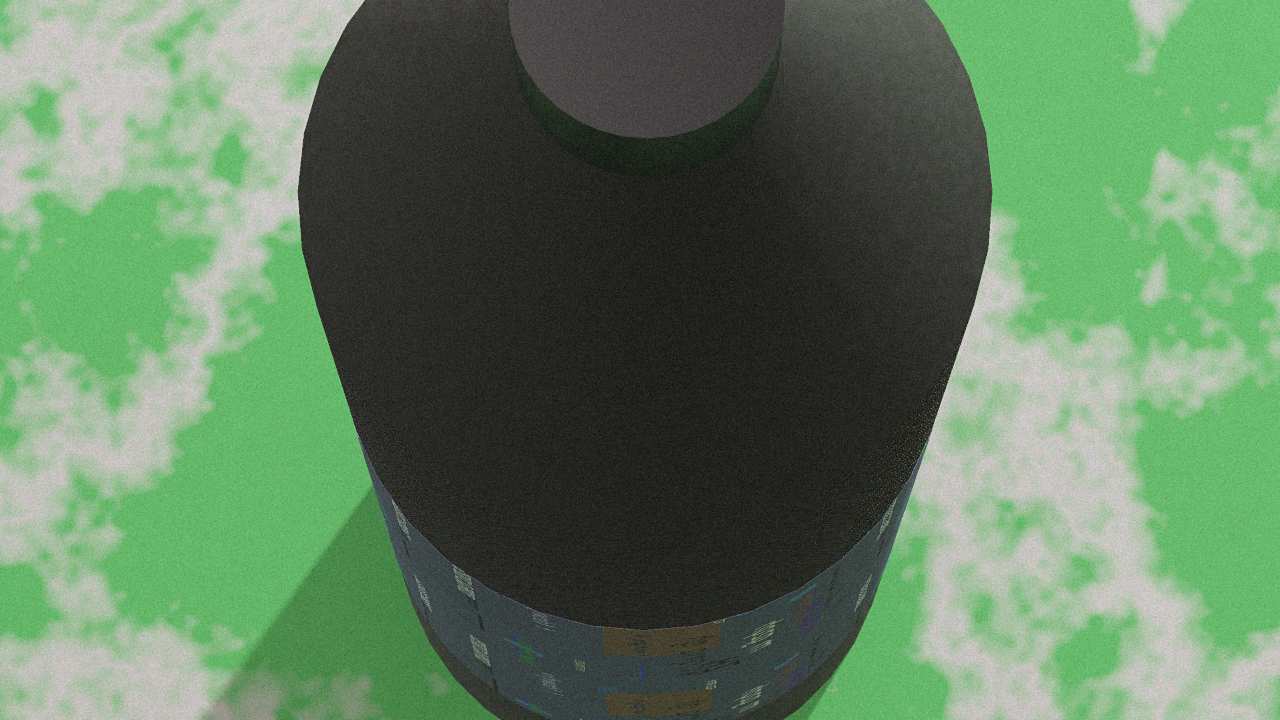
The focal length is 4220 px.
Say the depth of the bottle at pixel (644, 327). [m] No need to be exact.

0.49m

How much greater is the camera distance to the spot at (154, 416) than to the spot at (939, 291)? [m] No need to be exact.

0.24m

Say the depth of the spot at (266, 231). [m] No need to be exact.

0.77m

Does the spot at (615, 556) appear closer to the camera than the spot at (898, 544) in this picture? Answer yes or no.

yes

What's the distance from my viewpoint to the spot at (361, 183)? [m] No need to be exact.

0.52m

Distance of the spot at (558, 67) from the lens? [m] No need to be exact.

0.46m

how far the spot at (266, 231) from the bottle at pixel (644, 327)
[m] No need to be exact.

0.29m

